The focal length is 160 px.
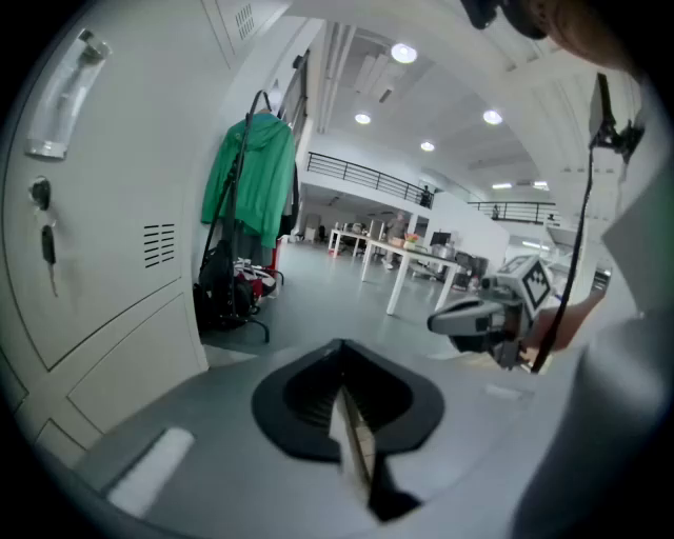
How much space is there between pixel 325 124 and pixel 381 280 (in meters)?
5.783

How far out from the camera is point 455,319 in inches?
7.03

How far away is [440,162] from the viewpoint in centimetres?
585.4

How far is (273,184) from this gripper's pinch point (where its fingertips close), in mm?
946

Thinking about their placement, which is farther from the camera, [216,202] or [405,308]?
[405,308]

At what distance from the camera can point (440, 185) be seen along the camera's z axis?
6.660 meters

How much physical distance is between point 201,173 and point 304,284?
5.536 ft

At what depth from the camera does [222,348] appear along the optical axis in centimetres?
82.5

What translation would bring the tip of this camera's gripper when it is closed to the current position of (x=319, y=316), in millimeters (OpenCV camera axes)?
(-189, 445, 1333)

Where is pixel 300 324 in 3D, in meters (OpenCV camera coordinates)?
(-0.322, 0.518, 1.269)

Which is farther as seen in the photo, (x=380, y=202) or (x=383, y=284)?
(x=380, y=202)

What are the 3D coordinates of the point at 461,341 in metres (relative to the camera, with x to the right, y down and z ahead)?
(0.186, 0.119, 0.191)

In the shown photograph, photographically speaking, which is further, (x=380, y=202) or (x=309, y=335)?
(x=380, y=202)

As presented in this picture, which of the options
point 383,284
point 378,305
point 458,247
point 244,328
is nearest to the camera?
point 244,328

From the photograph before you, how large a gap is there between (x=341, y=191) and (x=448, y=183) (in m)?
5.611

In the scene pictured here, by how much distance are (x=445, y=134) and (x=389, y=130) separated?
6.954ft

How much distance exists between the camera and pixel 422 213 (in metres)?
6.740

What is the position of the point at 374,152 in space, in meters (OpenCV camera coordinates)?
(1.477, -4.645, 5.751)

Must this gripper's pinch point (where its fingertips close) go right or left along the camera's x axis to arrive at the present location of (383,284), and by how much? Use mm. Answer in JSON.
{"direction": "right", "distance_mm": 800}

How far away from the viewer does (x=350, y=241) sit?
5648 millimetres

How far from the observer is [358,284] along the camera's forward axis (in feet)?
8.368

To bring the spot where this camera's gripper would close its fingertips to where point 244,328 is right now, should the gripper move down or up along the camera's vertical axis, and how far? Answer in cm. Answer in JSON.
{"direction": "down", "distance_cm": 44.2}

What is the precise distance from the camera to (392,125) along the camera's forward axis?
4.493 metres

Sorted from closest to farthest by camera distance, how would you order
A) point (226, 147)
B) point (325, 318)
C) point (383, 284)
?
point (226, 147)
point (325, 318)
point (383, 284)

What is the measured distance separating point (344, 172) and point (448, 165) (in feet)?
16.351

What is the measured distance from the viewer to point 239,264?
1392 millimetres

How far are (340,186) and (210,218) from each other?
5.884 metres
